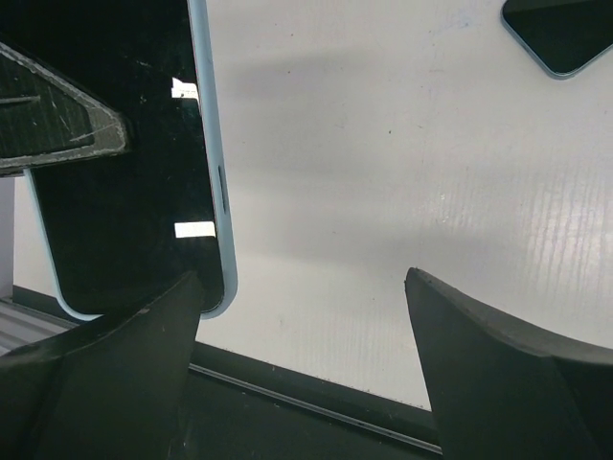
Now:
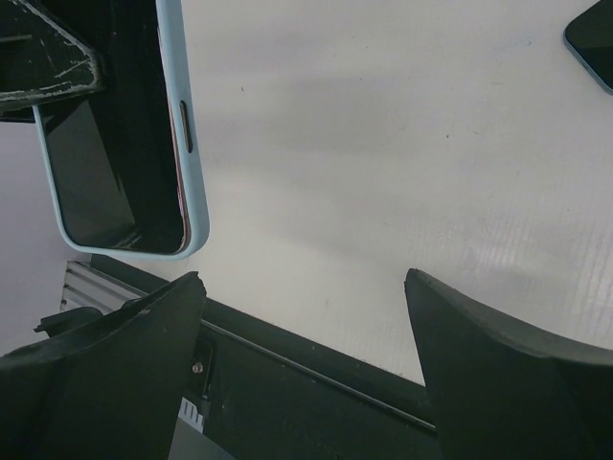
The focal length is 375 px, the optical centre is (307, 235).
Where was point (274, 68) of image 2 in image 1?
hidden
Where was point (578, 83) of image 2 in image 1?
[520, 68]
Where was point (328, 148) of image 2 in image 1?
[262, 151]
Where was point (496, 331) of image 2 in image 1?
on the gripper
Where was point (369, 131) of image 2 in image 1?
[305, 131]
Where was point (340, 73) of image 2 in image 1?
[266, 66]
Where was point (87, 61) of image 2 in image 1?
moved
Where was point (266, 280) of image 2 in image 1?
hidden
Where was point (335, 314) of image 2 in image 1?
[293, 333]
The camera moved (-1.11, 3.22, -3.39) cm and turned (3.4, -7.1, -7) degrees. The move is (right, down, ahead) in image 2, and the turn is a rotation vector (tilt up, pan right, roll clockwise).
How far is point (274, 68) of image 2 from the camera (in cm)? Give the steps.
In image 1: hidden, so can't triangulate
Depth by eye ≈ 44.7 cm
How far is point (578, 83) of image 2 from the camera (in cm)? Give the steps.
In image 1: (520, 68)
Lens distortion: small
Corrected for the turn = (520, 68) rotated by (-3.4, 7.1, 7) degrees = (600, 112)
Disparity in y = 112 - 83 = 29 px
Pixels from centre = 112 - 235 = -123 px
Depth = (focal length * move down - pixels from centre * move ahead) / disparity = (375 * 3.22 - (-123) * (-3.39)) / 29 = (1207.5 - 416.97) / 29 = 790.53 / 29 = 27.3 cm
